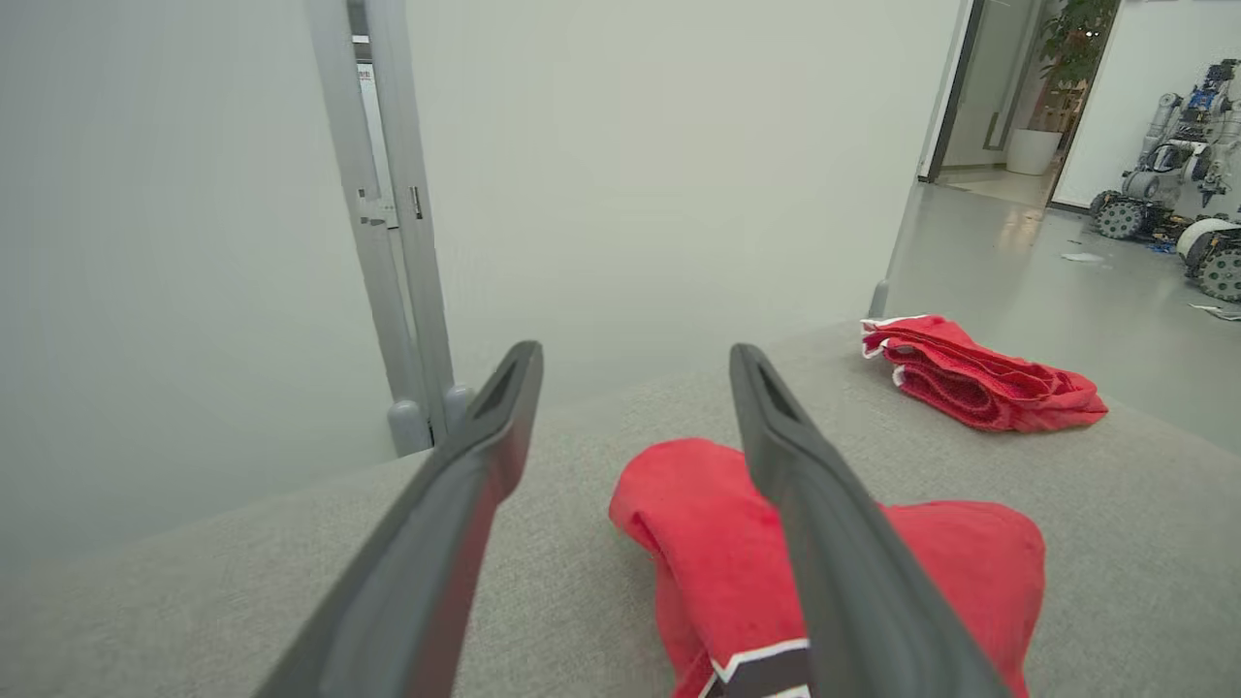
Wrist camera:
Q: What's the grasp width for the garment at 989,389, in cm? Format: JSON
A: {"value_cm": 6.1}
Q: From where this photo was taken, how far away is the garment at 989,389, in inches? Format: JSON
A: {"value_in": 14.0}
